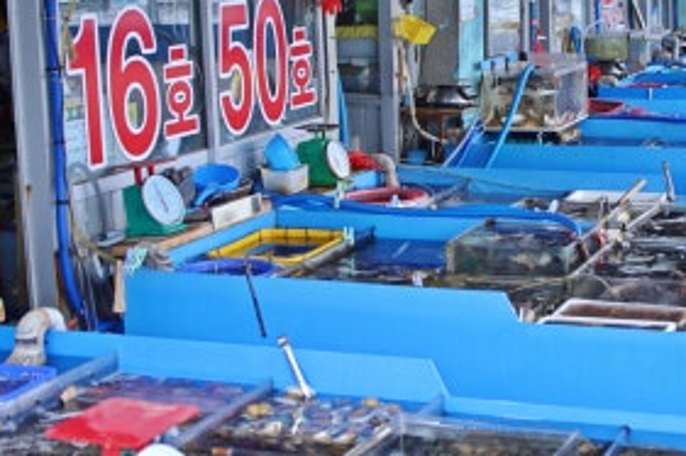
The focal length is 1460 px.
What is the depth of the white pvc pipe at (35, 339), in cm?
555.5
